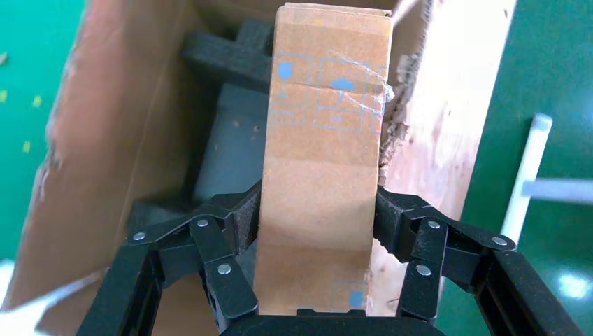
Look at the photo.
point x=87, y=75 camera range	27 cm
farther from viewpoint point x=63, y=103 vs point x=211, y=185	point x=211, y=185
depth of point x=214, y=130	52 cm
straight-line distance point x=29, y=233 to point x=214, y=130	29 cm
